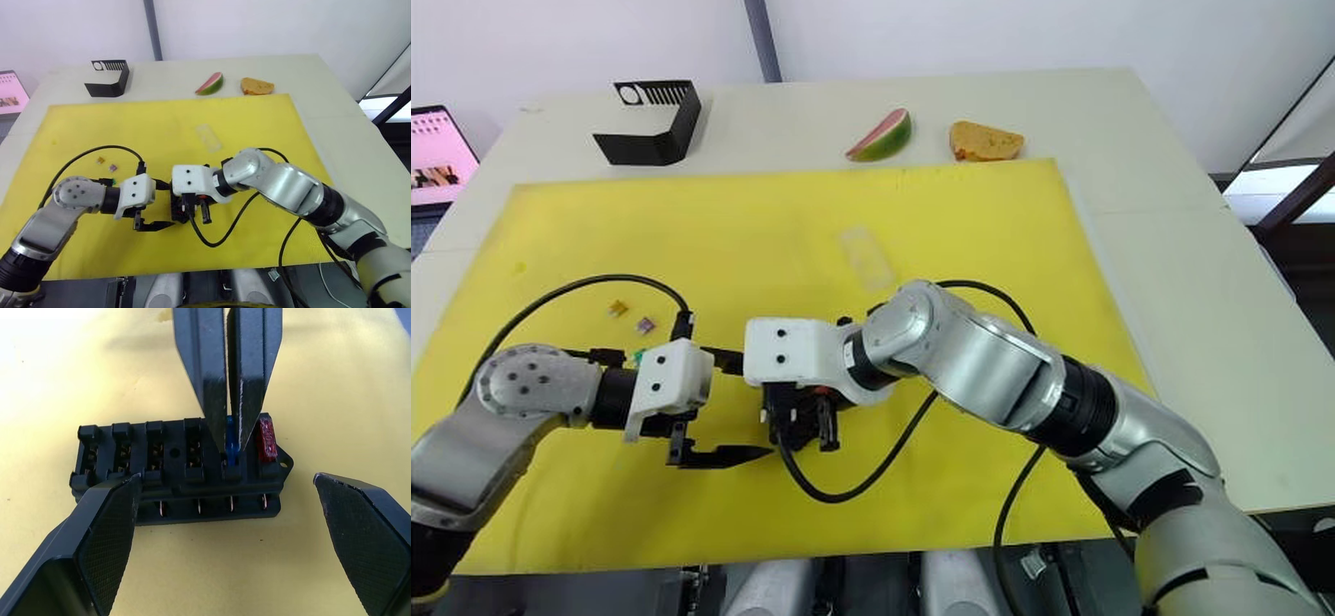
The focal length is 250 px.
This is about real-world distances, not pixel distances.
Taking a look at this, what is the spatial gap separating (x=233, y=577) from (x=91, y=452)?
8.7cm

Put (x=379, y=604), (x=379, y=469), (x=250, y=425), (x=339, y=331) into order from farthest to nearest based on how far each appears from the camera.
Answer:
(x=339, y=331) → (x=379, y=469) → (x=250, y=425) → (x=379, y=604)

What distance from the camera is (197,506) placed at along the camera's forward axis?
0.387 feet

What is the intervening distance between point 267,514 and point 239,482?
0.023 metres

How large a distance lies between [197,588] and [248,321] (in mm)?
105

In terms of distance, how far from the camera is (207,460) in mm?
110

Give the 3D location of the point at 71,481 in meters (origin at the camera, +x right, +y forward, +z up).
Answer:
(-0.056, 0.105, -0.008)

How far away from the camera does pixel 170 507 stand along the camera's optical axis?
0.120m

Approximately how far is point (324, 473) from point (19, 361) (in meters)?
0.218

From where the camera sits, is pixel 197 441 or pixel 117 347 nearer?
pixel 197 441

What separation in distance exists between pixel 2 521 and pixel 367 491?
16.4 cm

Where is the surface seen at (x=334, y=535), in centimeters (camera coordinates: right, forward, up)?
(4.4, 8.6, -2.5)

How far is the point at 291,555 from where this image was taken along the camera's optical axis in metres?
0.113

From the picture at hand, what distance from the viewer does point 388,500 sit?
7.0cm

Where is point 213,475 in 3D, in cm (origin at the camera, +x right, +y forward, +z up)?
(0.3, 10.7, -0.5)

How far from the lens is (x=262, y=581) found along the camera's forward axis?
11.0cm

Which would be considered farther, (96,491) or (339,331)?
(339,331)

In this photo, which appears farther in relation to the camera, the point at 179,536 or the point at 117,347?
the point at 117,347

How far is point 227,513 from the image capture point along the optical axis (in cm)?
11.8

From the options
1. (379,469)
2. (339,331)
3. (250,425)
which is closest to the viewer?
(250,425)

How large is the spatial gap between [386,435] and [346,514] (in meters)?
0.086

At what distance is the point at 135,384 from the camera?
16.4 cm

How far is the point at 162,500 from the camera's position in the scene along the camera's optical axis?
0.112 m
